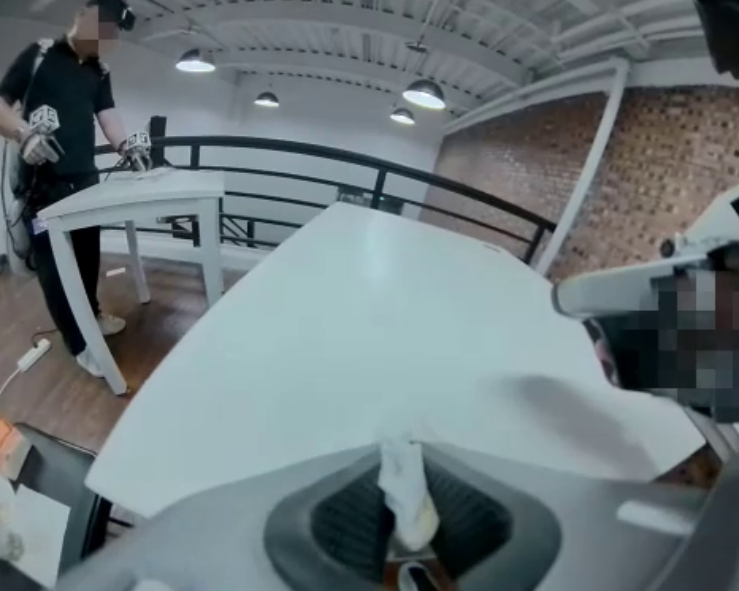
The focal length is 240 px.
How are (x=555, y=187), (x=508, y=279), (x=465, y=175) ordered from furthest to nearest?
(x=465, y=175) > (x=555, y=187) > (x=508, y=279)

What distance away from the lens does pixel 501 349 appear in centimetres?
20.7

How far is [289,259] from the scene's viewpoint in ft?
0.929

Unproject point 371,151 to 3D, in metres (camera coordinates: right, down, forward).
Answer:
(0.006, -3.190, 4.971)

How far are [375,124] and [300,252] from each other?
5.692 metres

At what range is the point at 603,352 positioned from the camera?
13.0 centimetres

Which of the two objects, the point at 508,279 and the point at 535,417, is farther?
the point at 508,279

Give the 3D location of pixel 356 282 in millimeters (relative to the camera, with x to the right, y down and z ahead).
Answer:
(-15, -14, 266)

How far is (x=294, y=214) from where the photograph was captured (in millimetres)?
4694

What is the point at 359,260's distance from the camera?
32.9cm

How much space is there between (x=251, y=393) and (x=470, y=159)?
15.123 ft

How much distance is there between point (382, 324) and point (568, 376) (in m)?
0.197

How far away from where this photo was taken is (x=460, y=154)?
4.069 meters

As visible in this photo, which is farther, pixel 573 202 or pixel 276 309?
pixel 573 202

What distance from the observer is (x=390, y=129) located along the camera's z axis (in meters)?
4.776

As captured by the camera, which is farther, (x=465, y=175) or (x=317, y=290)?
(x=465, y=175)

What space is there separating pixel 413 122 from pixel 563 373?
16.777 ft

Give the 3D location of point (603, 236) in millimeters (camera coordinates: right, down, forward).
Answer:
(1647, -485, 1256)

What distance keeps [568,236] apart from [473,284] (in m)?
1.935

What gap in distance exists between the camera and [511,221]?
7.911 feet

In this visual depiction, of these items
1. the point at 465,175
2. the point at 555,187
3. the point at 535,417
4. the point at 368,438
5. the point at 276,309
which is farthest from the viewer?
the point at 465,175

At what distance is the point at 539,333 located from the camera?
0.845 feet

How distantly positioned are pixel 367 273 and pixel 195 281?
1.677 meters
